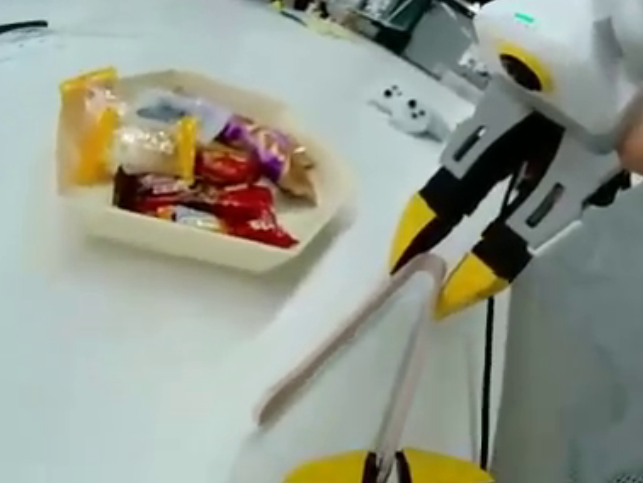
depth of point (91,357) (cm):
12
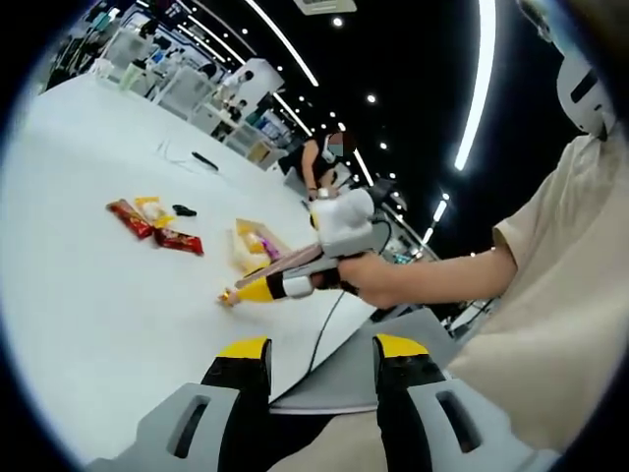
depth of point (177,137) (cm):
57
